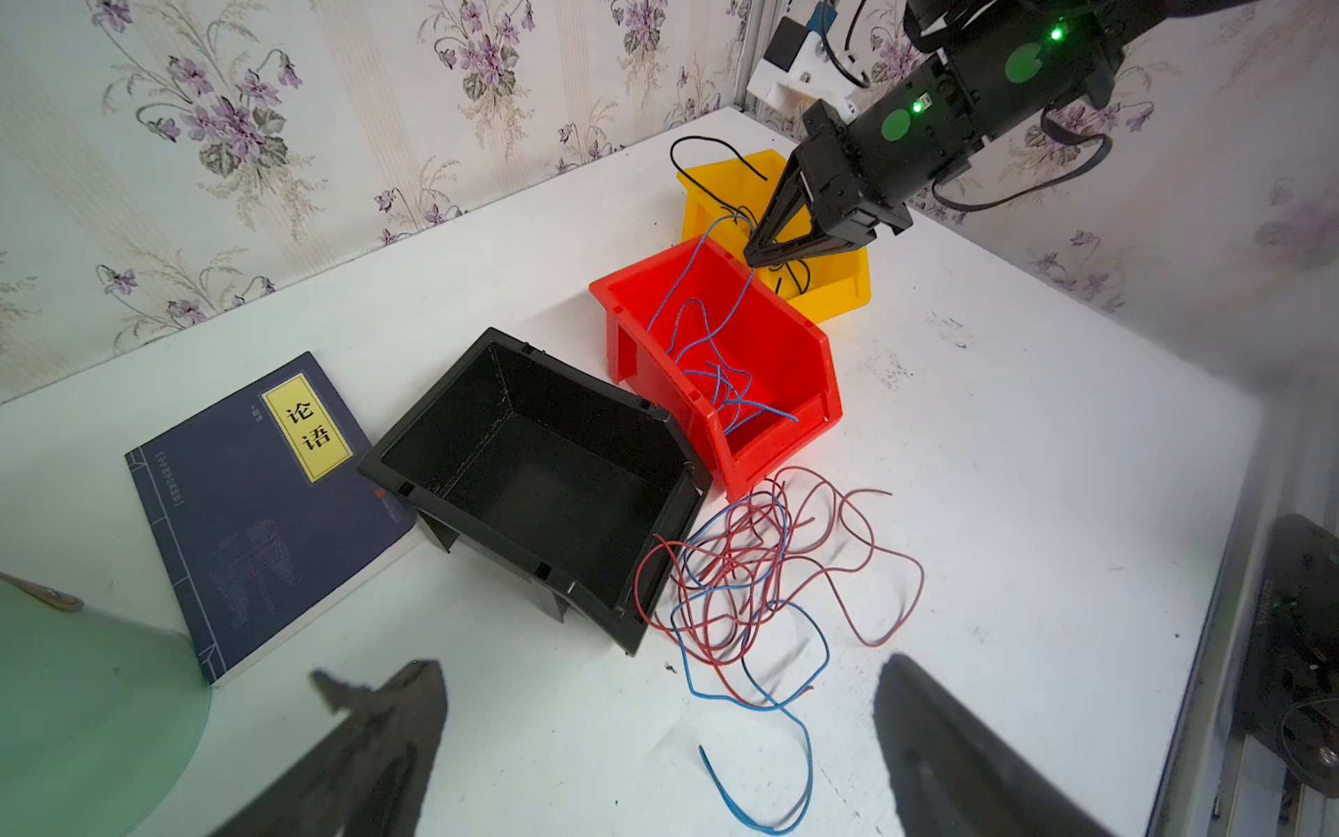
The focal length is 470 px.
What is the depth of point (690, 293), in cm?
42.8
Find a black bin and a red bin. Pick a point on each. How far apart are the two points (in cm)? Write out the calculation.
Black bin: pixel (537, 463), depth ≈ 35.5 cm
Red bin: pixel (769, 341), depth ≈ 38.7 cm
Gap in the image plane ≈ 20.4 cm
Depth gap = 38.7 - 35.5 = 3.2 cm
Distance = √(gap in the image plane² + depth gap²) = √(20.4² + 3.2²) = 20.6 cm
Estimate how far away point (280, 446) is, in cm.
33.7
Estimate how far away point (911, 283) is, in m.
0.517
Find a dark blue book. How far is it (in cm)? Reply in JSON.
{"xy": [272, 524], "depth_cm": 30.8}
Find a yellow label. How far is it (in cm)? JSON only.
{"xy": [295, 405], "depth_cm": 35.6}
